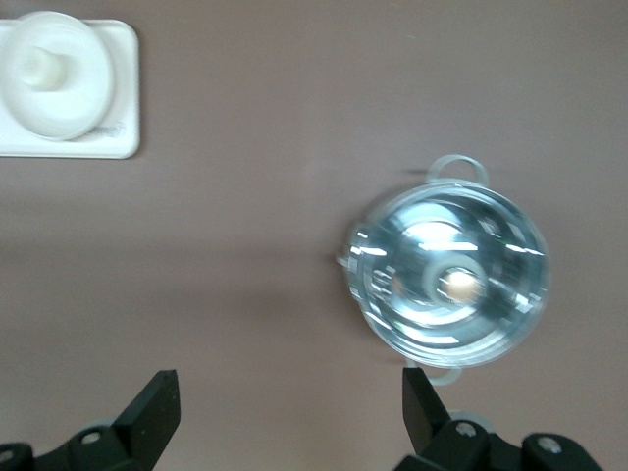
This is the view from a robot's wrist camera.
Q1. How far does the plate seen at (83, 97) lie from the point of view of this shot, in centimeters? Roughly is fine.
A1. Roughly 63 centimeters.

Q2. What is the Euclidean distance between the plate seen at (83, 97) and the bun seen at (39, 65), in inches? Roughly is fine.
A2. Approximately 3 inches.

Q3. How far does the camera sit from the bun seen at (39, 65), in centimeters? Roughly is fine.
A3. Estimated at 63 centimeters.

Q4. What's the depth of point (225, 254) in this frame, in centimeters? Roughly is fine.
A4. Estimated at 64 centimeters.

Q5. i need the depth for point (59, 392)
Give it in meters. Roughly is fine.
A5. 0.69 meters or so.

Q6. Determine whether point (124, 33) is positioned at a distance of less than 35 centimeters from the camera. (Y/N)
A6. N.

